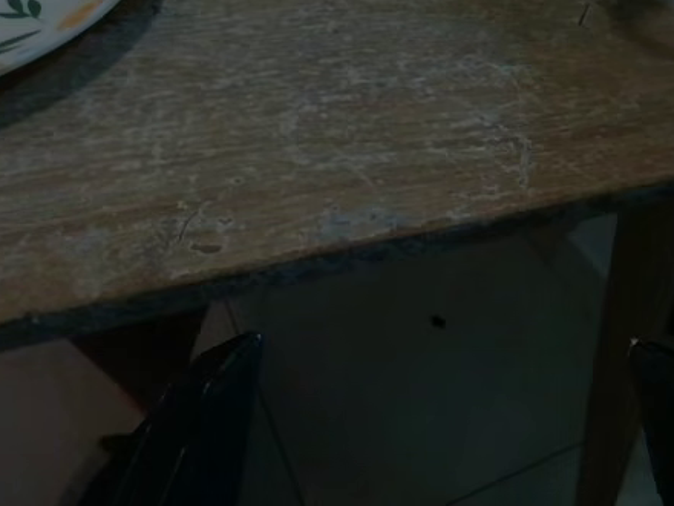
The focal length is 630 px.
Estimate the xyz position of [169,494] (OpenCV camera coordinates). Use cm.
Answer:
(-1.9, 2.7, 7.2)

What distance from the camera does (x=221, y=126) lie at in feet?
0.619

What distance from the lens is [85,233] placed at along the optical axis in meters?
0.159

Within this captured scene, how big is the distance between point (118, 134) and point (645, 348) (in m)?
0.149

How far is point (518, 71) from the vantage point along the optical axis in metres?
0.214

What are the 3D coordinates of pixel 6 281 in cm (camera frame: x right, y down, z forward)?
(-7.4, 0.6, 14.9)

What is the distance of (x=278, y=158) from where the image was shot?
179mm

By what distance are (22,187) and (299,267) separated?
0.247 feet

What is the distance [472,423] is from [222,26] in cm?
69.0

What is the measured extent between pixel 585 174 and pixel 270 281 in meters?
0.096

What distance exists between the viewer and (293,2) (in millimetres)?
242

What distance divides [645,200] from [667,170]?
0.037ft

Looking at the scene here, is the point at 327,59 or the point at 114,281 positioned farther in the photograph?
the point at 327,59

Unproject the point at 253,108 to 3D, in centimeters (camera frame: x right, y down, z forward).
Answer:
(-2.5, -4.4, 19.5)

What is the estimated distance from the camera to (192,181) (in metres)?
0.172

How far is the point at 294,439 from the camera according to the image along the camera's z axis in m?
0.805

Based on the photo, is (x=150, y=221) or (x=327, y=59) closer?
(x=150, y=221)

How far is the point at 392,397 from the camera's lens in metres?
0.832

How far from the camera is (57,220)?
0.162 metres

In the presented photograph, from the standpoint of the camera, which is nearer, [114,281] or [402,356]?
[114,281]

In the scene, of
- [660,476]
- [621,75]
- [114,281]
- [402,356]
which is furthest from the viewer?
[402,356]

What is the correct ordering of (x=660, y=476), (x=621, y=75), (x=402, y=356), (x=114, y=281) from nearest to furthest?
(x=660, y=476) → (x=114, y=281) → (x=621, y=75) → (x=402, y=356)

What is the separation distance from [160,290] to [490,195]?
89 mm
